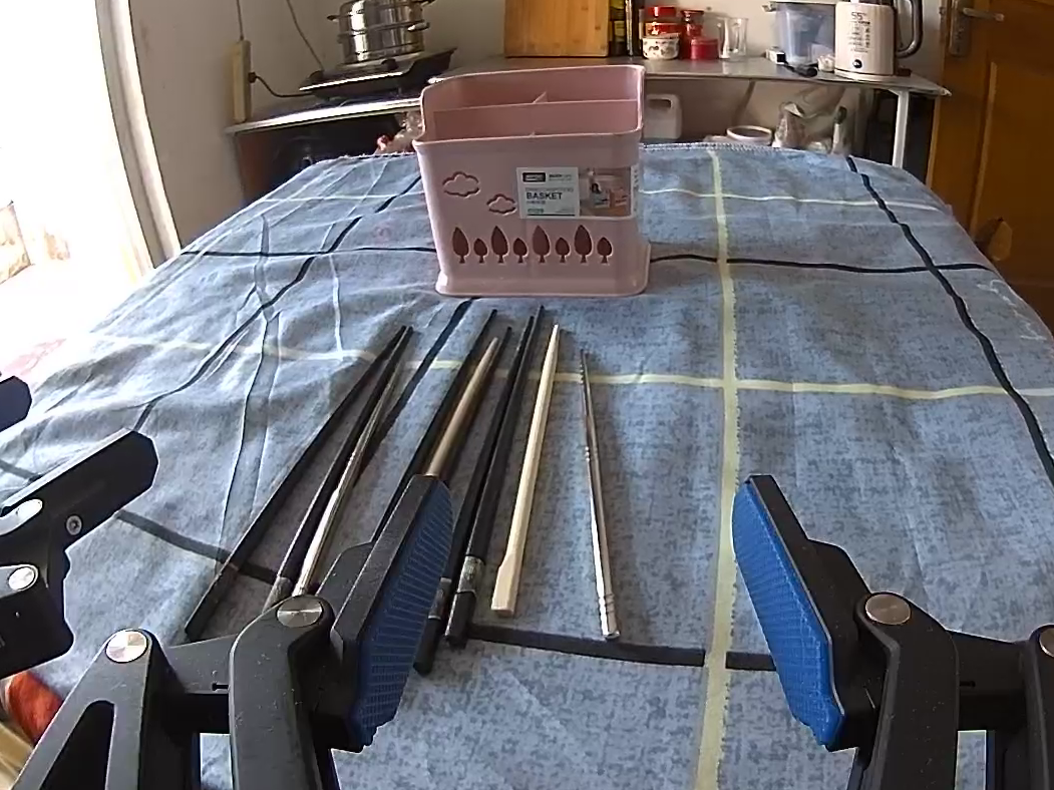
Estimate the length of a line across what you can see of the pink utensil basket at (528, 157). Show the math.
True size ≈ 14.0 cm
Edge pixels: (423, 185), (638, 179)
Size in the image = sqrt((638 - 423)^2 + (185 - 179)^2) = 215 px
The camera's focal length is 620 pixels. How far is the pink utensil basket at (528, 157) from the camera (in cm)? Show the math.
Depth = focal length * true size / size in the image = 620 * 14.0 / 215 = 40.4 cm
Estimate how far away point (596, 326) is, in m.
0.372
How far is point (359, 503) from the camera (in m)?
0.256
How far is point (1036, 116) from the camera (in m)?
1.193
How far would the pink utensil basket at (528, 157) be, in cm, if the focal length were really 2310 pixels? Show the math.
Depth = focal length * true size / size in the image = 2310 * 14.0 / 215 = 150.4 cm
